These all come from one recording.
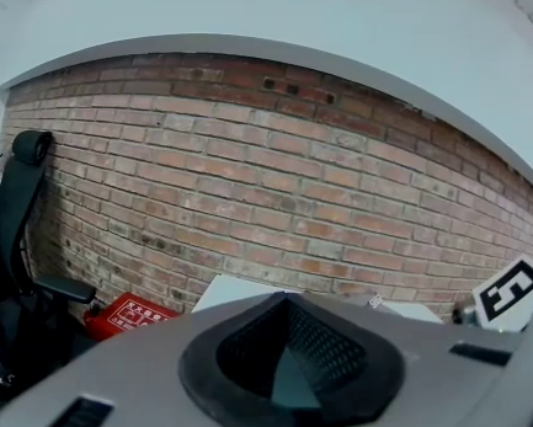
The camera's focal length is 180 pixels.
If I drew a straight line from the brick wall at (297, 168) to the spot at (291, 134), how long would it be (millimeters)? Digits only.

106

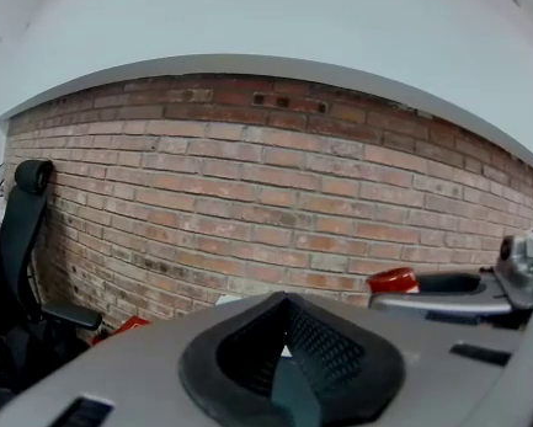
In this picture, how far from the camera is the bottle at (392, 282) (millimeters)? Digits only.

130

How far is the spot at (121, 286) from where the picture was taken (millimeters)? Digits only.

641

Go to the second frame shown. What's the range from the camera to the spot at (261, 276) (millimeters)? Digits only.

566

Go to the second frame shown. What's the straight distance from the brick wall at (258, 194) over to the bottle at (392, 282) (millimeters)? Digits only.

447

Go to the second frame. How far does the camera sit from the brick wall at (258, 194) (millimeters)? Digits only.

543

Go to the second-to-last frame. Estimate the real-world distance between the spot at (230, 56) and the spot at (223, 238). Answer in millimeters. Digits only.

601

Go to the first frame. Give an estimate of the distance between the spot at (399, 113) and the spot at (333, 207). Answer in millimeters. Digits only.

393

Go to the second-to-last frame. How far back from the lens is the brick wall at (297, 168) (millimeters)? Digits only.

533

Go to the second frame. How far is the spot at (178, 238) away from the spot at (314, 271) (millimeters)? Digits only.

448

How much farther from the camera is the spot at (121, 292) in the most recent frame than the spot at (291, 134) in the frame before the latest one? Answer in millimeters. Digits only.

125

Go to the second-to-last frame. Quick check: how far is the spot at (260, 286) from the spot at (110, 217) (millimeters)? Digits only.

623

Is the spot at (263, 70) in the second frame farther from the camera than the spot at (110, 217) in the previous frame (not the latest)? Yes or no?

no

